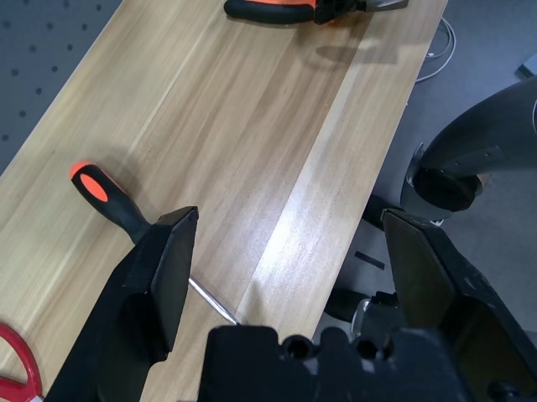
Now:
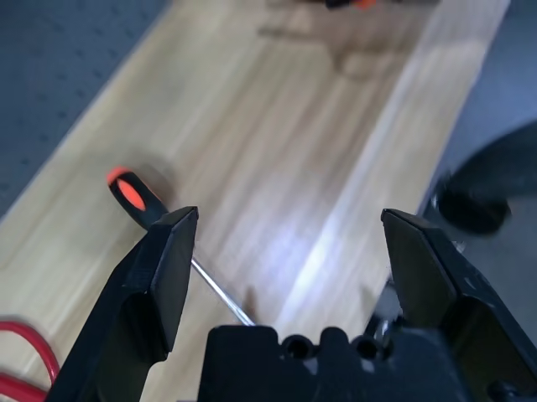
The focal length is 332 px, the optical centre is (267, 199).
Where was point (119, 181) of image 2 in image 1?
[81, 174]
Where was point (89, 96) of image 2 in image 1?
[48, 92]
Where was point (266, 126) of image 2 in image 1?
[225, 112]
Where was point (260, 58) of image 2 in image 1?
[217, 44]
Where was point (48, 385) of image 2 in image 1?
[24, 378]
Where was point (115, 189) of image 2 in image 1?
[77, 183]
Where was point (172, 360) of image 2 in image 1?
hidden
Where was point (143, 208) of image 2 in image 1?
[105, 200]
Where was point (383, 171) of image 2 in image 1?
[339, 149]
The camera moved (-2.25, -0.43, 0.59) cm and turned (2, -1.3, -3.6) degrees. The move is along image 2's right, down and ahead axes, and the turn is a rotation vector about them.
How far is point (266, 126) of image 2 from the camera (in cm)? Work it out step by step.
Match in image 1: (225, 112)
Lens distortion: small
Corrected for the turn = (225, 112) rotated by (-2, 1.3, 3.6) degrees = (238, 122)
Parallax in x = 238 - 266 = -28 px
Pixels from centre = 238 - 267 = -29 px
Depth = (focal length × move right - pixels from centre × move ahead) / parallax = (332 × (-2.25) - (-29) × 0.59) / (-28) = (-747 - (-17.11)) / (-28) = -729.89 / (-28) = 26.1 cm
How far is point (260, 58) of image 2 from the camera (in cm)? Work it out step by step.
Match in image 1: (217, 44)
Lens distortion: small
Corrected for the turn = (217, 44) rotated by (-2, 1.3, 3.6) degrees = (235, 56)
Parallax in x = 235 - 260 = -25 px
Pixels from centre = 235 - 267 = -32 px
Depth = (focal length × move right - pixels from centre × move ahead) / parallax = (332 × (-2.25) - (-32) × 0.59) / (-25) = (-747 - (-18.88)) / (-25) = -728.12 / (-25) = 29.1 cm
